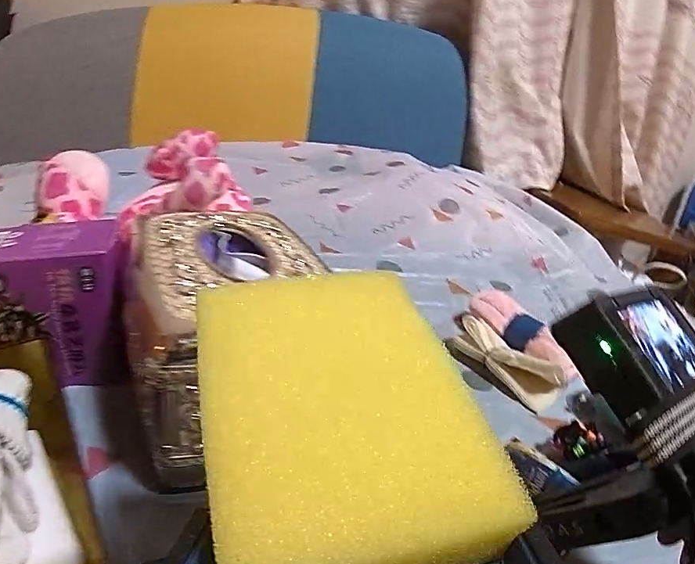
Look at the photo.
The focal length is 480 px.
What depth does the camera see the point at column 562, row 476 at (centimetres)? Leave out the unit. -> 26
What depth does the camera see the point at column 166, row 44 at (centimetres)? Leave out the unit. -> 89
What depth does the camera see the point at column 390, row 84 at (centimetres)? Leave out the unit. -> 103
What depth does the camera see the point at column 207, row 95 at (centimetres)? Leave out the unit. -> 93
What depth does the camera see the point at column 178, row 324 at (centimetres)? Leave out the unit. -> 21
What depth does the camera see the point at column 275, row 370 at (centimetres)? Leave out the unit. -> 12
